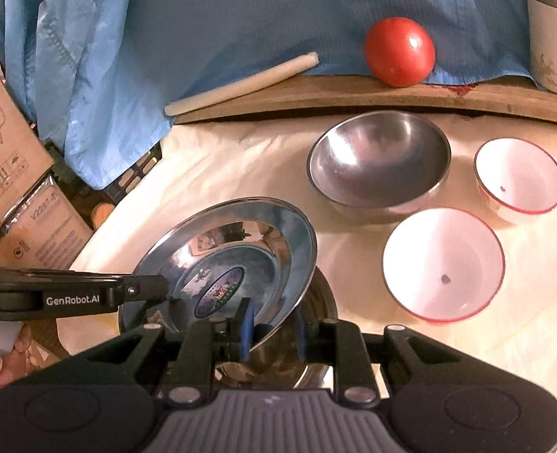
depth order the point at (361, 27) vs the white stick at (241, 84) - farther = the white stick at (241, 84)
the red tomato at (398, 52) z distance from camera = 0.22 metres
sensor-to-point at (270, 184) distance = 0.34 metres
depth margin the point at (173, 251) over the point at (488, 338) = 0.06 metres
the steel bowl at (380, 163) z distance from camera = 0.26 metres
the wooden board at (350, 96) z distance from camera = 0.28 metres
